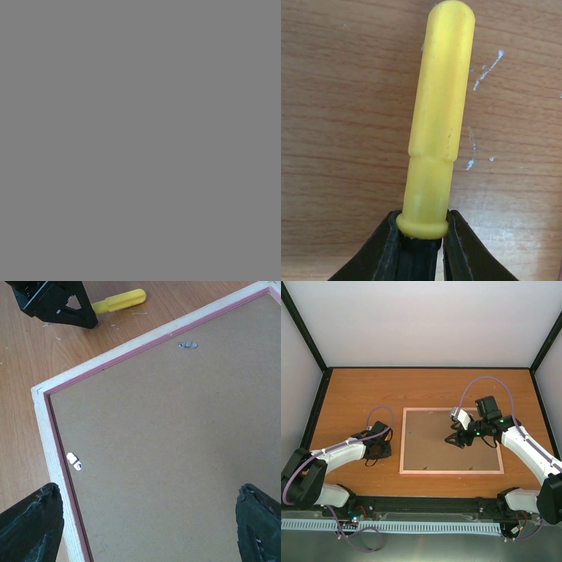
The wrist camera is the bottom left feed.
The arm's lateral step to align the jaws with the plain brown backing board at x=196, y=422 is two inches right.
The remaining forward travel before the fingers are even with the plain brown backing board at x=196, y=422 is six inches.
